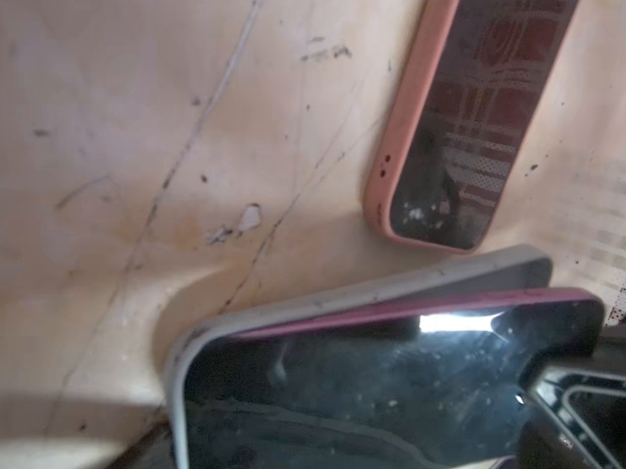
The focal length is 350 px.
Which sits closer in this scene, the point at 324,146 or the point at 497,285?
the point at 324,146

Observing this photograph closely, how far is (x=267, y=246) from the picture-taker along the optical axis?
9.8 centimetres

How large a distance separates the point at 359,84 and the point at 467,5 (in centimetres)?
3.9

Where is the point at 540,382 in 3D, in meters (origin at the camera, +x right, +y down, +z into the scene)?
(0.085, 0.052, 0.121)

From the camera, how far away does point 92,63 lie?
6.6 centimetres

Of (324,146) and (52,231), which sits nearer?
(52,231)

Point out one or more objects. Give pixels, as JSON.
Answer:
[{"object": "grey phone case", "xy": [380, 282]}]

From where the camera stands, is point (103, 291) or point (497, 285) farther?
point (497, 285)

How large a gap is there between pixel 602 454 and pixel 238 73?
6.88 inches

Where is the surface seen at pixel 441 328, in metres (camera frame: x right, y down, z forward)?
(0.041, 0.028, 0.106)

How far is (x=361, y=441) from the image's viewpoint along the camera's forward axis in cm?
11.1

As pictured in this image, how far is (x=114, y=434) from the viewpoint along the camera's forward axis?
89 mm

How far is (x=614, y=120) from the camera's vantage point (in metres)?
0.231

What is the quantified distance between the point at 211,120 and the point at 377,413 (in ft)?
0.307

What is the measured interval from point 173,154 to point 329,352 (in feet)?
0.199

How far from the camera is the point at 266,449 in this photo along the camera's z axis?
10.0 cm

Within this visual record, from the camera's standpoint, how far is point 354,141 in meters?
0.105

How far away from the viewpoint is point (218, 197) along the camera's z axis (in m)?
0.086
